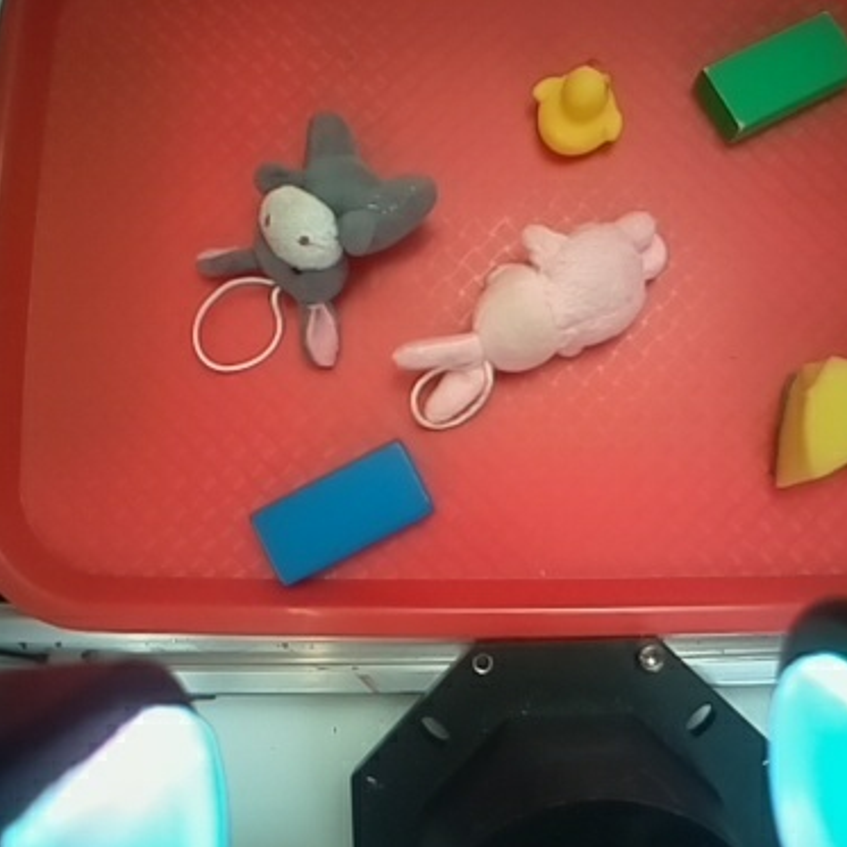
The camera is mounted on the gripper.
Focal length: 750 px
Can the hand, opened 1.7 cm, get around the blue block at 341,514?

no

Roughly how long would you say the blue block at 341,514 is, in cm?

It's about 5.9 cm long.

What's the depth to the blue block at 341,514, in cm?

About 26.0 cm.

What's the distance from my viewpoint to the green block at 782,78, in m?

Approximately 0.281 m.

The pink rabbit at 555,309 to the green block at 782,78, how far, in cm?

roughly 13.2 cm

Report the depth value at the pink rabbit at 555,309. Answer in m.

The depth is 0.254 m.

